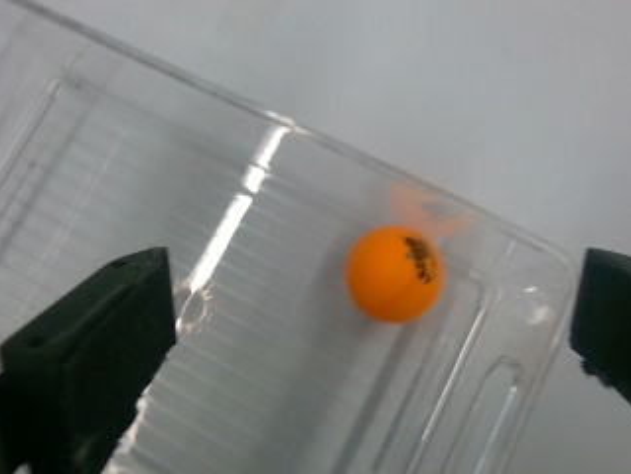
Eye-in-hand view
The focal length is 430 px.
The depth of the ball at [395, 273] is 0.161 m.
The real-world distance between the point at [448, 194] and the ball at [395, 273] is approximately 0.068 m.
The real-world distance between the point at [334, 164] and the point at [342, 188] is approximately 0.013 m.
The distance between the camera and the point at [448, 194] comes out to 0.208 m.
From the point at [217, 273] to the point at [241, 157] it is 0.060 m.
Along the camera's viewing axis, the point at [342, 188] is 0.214 m out.
